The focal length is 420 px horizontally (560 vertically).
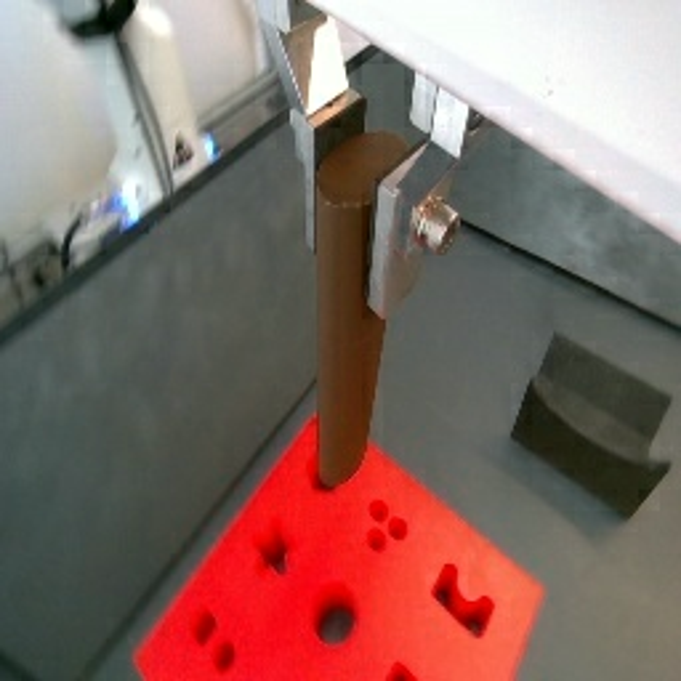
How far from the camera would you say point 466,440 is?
45.4 cm

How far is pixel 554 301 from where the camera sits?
551mm

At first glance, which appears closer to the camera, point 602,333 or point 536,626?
point 536,626

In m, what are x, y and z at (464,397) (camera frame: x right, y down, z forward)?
(0.153, 0.047, 0.483)

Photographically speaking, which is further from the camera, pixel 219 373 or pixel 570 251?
pixel 570 251

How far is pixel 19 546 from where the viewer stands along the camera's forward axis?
0.342 meters

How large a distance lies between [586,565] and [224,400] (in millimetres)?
370

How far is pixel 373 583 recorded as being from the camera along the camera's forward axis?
1.106 feet

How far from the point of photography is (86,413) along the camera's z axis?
37.4cm

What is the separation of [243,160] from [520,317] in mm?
376

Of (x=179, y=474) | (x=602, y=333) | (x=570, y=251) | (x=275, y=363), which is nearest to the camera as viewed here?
(x=179, y=474)

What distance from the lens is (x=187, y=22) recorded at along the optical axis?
86.3cm

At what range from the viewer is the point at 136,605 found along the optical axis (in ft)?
1.267

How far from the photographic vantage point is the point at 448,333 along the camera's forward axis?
1.753ft

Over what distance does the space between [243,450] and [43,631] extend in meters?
0.203

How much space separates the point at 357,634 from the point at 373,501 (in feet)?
0.277

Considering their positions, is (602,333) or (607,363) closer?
(607,363)

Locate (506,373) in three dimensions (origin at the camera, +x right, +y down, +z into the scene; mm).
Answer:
(208, 27, 496)

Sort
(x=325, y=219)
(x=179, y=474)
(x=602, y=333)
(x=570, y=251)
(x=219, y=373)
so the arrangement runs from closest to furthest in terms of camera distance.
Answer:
(x=325, y=219), (x=179, y=474), (x=219, y=373), (x=602, y=333), (x=570, y=251)

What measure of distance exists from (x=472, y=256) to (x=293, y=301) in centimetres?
28.1

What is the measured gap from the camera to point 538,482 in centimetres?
42.3

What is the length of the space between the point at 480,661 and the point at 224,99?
97.5 centimetres

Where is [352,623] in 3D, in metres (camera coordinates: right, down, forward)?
(0.017, 0.182, 0.358)
